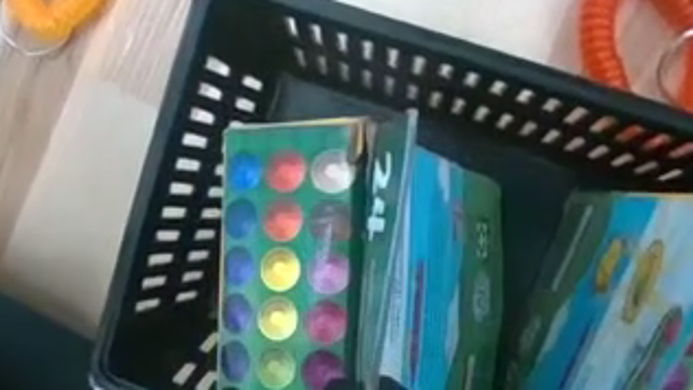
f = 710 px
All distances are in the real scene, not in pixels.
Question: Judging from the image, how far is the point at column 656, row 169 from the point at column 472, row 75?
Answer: The distance is about 5.7 cm.

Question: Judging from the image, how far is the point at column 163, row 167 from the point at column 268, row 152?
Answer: The distance is about 6.9 cm.

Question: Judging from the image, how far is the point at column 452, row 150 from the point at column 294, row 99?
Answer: The distance is about 5.2 cm.

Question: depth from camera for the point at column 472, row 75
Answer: Its depth is about 18.0 cm.

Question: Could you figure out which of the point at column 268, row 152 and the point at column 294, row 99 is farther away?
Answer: The point at column 294, row 99 is further.

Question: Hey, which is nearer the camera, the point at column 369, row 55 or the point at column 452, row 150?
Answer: Should be the point at column 369, row 55.

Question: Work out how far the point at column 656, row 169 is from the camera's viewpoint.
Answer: Somewhere near 19.4 cm.

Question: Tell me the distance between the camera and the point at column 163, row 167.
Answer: Roughly 18.1 cm from the viewpoint.

